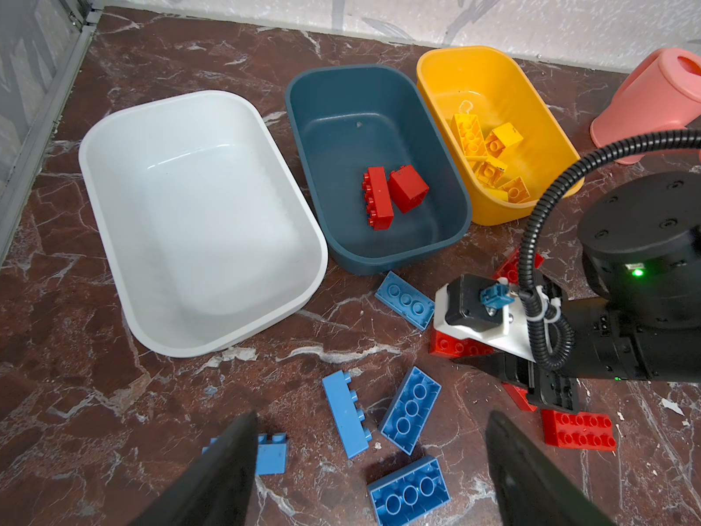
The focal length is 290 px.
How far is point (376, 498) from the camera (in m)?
0.254
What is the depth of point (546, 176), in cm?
41.2
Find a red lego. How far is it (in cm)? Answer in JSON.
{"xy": [585, 430], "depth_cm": 29.6}
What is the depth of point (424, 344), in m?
0.320
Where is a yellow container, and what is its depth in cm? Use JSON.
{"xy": [474, 79], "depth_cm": 45.7}
